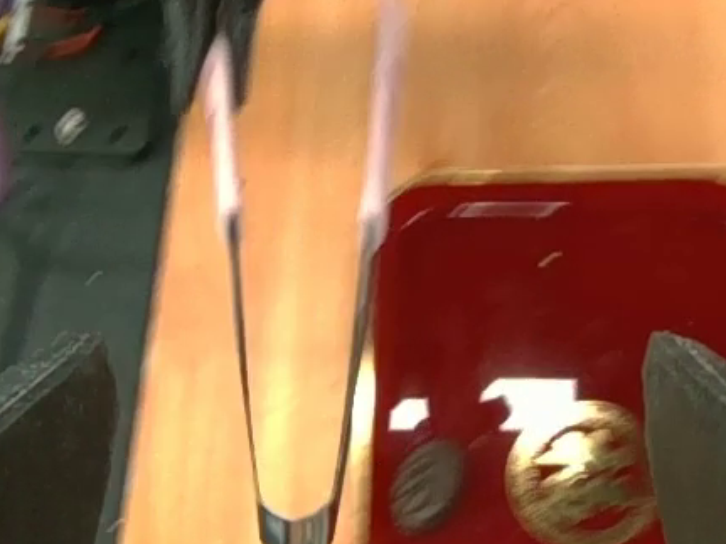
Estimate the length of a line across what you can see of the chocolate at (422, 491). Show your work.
Physical size ≈ 3.9 cm
Edges: (392, 522), (463, 450)
Size in pixels = √((463 − 392)² + (522 − 450)²) = 101 px
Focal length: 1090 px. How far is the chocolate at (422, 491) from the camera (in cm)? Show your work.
Depth = focal length × physical size ÷ size in pixels = 1090 × 3.9 ÷ 101 = 42.1 cm
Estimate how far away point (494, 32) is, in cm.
49.5
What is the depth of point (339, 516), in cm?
42.4
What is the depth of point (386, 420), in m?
0.433
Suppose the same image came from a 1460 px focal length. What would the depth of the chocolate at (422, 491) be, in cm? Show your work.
Depth = focal length × physical size ÷ size in pixels = 1460 × 3.9 ÷ 101 = 56.4 cm
